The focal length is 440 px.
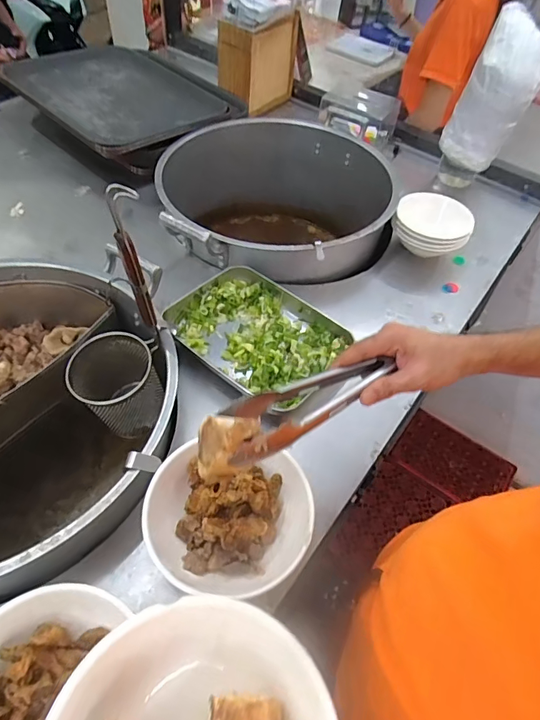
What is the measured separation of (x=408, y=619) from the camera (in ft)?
1.102

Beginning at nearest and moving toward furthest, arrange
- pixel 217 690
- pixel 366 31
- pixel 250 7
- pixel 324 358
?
pixel 217 690
pixel 324 358
pixel 250 7
pixel 366 31

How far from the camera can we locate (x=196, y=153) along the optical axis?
1028mm

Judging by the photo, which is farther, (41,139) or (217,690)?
(41,139)

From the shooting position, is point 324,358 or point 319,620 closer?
point 324,358

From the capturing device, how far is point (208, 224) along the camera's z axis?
115.6cm

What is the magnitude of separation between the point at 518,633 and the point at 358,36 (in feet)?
6.216

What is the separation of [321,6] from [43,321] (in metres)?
1.776

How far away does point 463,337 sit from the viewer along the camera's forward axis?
0.468m

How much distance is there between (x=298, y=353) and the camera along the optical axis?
67.4cm

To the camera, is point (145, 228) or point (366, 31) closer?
point (145, 228)

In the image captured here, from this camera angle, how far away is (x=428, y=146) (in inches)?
42.17

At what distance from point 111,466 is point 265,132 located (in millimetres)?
789

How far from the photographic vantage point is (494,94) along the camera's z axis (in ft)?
2.864

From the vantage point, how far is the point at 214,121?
99.8cm

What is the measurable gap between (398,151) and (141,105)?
24.44 inches

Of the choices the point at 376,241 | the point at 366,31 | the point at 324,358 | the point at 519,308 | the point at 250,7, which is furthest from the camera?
the point at 366,31

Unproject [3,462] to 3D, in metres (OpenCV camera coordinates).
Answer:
(-0.435, 0.167, 0.719)

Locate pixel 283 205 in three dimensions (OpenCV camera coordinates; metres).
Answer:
(0.034, -0.393, 1.120)

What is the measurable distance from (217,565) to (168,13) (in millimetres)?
1641

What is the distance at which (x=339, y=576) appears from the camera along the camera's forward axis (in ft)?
4.205

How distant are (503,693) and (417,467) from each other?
1360 mm

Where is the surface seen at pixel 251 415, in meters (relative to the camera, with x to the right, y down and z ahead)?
(-0.019, 0.055, 0.440)
